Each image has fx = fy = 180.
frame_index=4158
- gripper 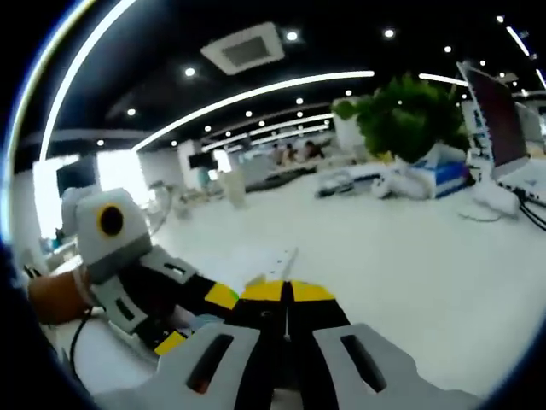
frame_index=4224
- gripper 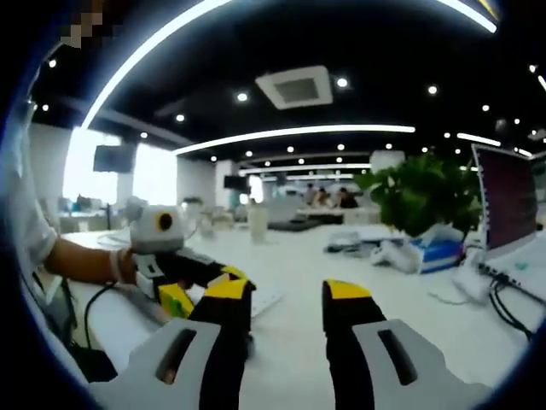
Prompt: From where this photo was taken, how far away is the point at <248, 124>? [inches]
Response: 164.1in.

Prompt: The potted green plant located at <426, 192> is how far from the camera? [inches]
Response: 12.4in.

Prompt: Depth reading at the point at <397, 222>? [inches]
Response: 14.7in.

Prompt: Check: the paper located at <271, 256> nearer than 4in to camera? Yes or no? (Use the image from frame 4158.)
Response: No.

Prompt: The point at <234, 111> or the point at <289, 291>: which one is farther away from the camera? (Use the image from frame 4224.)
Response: The point at <234, 111>.

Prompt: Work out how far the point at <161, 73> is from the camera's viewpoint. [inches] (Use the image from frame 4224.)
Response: 75.4in.

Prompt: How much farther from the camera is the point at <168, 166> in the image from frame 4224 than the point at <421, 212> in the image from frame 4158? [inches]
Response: 175.6in.

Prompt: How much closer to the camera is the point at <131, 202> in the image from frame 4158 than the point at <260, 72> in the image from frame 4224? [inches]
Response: 85.6in.

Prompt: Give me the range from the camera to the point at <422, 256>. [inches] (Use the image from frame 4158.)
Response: 5.4in.

